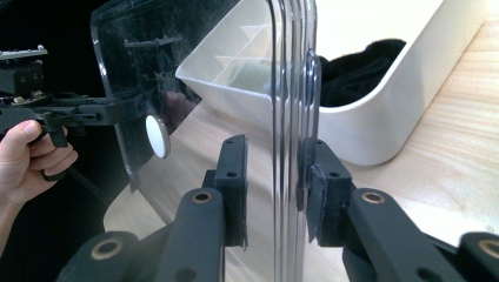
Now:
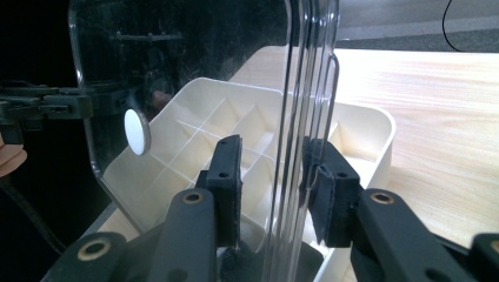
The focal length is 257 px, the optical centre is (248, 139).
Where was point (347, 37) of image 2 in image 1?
out of view
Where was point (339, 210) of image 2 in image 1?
on the gripper
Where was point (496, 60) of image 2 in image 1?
out of view
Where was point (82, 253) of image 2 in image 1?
on the gripper
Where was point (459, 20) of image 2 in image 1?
out of view
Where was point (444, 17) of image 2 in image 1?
out of view
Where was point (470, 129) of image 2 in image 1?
out of view
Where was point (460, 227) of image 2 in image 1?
out of view
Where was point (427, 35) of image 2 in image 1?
out of view
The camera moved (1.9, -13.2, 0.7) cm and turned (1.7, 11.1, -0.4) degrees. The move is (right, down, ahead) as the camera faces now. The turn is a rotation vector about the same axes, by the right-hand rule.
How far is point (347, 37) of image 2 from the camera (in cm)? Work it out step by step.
In image 1: out of view, so can't triangulate
Estimated depth ≈ 148.3 cm
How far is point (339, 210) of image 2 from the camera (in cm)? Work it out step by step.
In image 1: it moves with the camera, so can't triangulate
Estimated depth ≈ 7.6 cm
